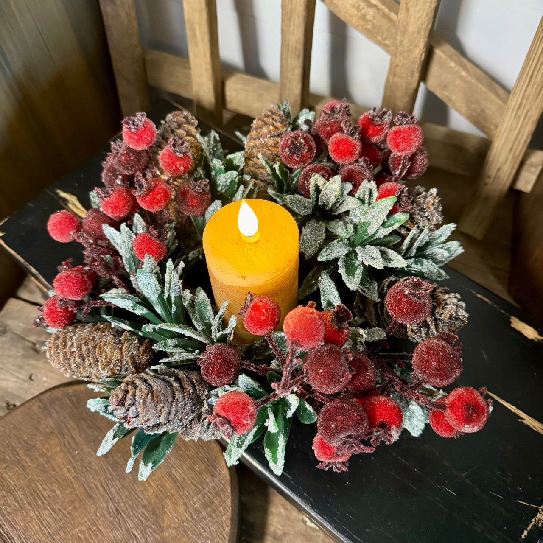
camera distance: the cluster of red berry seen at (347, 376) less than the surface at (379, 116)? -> yes
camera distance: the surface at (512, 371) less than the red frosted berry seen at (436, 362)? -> no
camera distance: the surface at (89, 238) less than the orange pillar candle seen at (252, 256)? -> no
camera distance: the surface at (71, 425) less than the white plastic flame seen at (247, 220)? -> no
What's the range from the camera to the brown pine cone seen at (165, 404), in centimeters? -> I'd estimate 41.8 cm.
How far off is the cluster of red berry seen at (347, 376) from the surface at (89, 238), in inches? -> roughly 8.7 in
